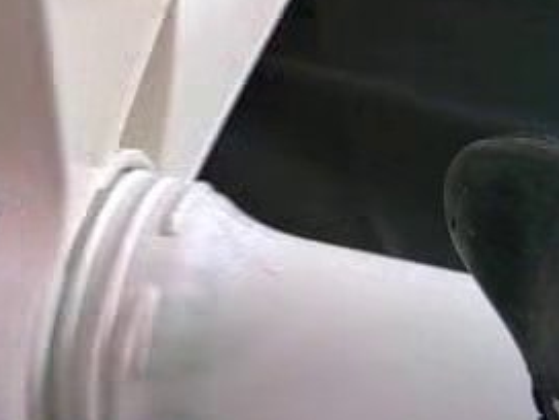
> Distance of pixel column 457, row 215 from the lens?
Roughly 10.4 centimetres.
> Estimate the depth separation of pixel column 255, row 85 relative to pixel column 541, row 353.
Roughly 18.7 centimetres.
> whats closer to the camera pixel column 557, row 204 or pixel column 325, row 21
Pixel column 557, row 204.
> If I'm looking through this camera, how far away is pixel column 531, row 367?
Roughly 9.4 centimetres.
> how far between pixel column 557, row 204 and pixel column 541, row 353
Roughly 1.5 centimetres.
